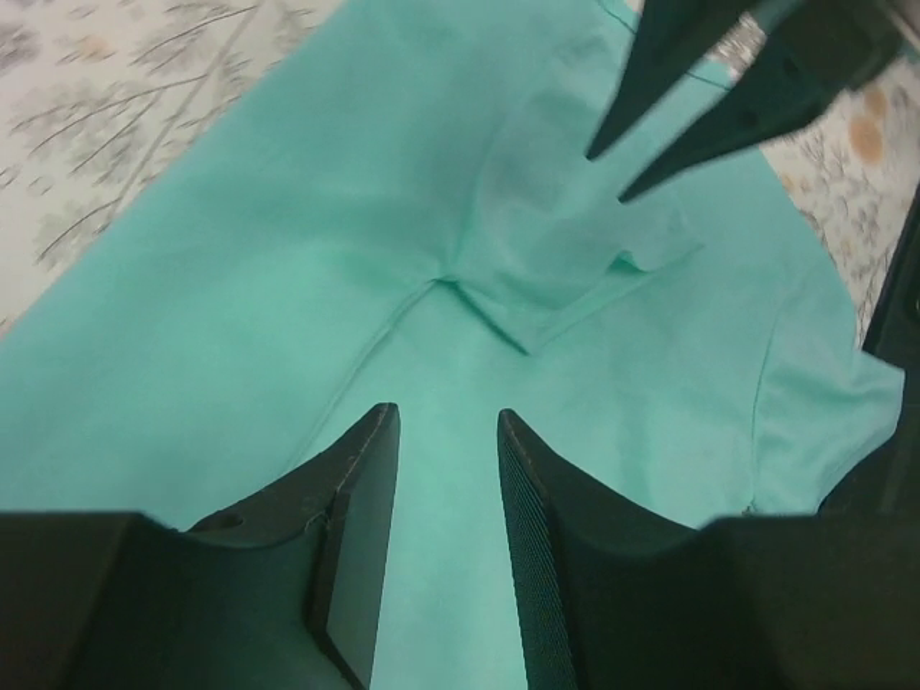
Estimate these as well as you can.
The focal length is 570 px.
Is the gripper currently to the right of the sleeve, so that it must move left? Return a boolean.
false

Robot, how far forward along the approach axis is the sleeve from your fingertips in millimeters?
128 millimetres

